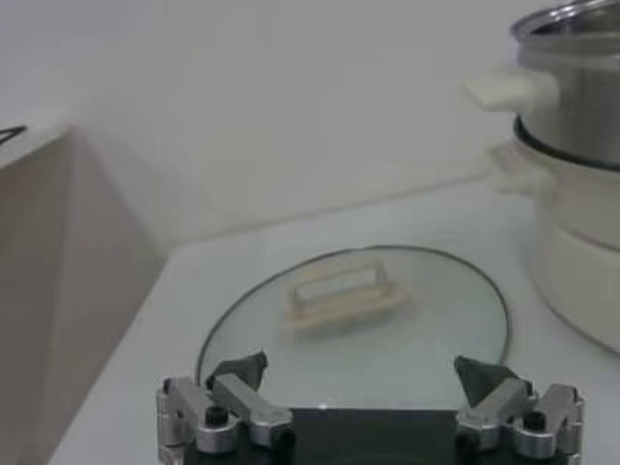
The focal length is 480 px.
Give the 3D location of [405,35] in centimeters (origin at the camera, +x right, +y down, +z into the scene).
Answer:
(11.6, -23.7, 58.2)

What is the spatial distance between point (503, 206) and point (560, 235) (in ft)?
0.773

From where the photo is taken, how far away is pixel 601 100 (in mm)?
259

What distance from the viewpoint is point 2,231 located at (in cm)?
72.9

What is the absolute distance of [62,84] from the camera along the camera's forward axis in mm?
636

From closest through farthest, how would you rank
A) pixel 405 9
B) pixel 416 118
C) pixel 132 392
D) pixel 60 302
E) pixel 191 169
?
pixel 132 392, pixel 405 9, pixel 416 118, pixel 191 169, pixel 60 302

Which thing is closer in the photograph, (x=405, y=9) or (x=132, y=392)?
(x=132, y=392)

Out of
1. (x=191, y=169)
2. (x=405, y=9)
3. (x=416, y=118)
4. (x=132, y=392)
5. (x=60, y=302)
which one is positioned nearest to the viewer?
(x=132, y=392)

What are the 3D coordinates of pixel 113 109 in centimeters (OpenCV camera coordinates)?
(-25.3, -15.9, 64.6)

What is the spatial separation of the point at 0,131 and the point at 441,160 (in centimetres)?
55.7

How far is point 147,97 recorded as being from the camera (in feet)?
2.088

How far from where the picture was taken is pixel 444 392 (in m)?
0.350

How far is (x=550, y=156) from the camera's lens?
1.008 ft

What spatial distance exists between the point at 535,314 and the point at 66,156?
24.24 inches

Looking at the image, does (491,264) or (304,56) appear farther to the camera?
(304,56)

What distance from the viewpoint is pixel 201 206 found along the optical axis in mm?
697

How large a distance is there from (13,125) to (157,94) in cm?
20.0

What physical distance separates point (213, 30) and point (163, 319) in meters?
0.346

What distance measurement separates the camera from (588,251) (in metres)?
0.318

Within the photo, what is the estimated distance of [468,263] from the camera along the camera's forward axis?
48.2 cm

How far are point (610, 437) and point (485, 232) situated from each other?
0.278 metres

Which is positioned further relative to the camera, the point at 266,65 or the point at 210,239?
the point at 210,239

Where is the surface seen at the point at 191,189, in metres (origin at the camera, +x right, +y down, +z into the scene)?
(-0.164, -0.059, 0.688)
